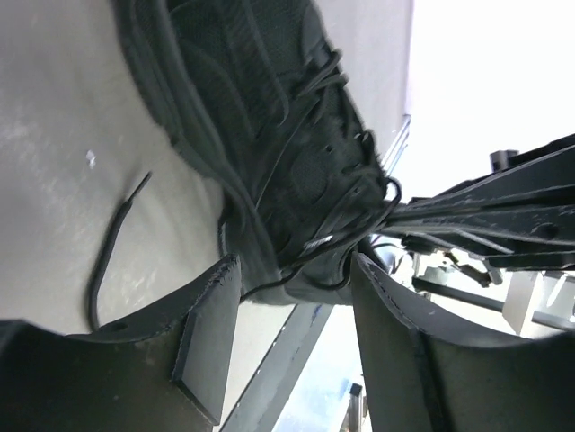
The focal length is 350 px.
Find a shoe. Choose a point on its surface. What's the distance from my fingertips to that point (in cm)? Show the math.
Where the fingertips would meet: pixel (294, 261), depth: about 14.9 cm
Shoe: pixel (248, 96), depth: about 15.8 cm
Forward = object depth - fingertip depth = 15.8 - 14.9 = 0.9 cm
Right of the fingertips: about -2.1 cm
Down from the fingertips: about -7.3 cm
Total distance = sqrt(forward^2 + right^2 + down^2) = sqrt(0.9^2 + (-2.1)^2 + (-7.3)^2) = 7.6 cm
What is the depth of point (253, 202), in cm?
20.8
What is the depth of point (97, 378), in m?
0.050
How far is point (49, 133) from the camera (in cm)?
14.0
